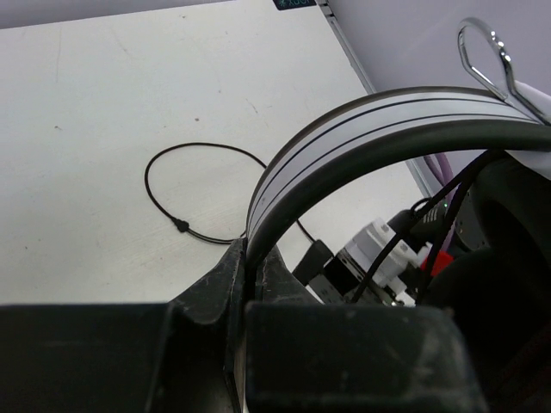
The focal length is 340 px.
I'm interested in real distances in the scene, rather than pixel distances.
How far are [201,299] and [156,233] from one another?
1.461 ft

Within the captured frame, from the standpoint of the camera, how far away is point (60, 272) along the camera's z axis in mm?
444

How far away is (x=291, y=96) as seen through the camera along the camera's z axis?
65.8 centimetres

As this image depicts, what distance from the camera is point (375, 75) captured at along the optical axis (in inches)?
30.82

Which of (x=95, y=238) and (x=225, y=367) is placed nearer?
(x=225, y=367)

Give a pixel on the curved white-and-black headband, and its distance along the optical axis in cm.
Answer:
(345, 129), 10.3 cm

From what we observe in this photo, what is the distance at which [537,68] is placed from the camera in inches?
21.39

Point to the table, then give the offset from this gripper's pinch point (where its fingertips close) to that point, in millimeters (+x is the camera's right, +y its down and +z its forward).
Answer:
(172, 163), offset (-148, -90, 387)

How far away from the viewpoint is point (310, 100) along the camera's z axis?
2.206 feet

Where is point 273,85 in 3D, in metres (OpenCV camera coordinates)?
(0.008, -0.238, 0.648)

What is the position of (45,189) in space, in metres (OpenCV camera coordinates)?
(-0.307, -0.028, 0.459)

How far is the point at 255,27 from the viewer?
0.665 m

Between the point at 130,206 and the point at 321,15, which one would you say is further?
the point at 321,15

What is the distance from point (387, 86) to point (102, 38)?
58.9 centimetres

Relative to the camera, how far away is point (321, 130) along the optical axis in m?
0.111

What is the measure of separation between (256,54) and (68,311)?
27.16 inches

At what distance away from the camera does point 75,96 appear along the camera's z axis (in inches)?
19.83

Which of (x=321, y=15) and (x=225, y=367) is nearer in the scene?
(x=225, y=367)

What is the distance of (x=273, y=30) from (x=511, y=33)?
41.8 centimetres

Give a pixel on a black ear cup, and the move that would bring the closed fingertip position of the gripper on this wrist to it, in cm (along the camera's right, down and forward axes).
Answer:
(504,285), offset (12.4, 2.2, 2.0)
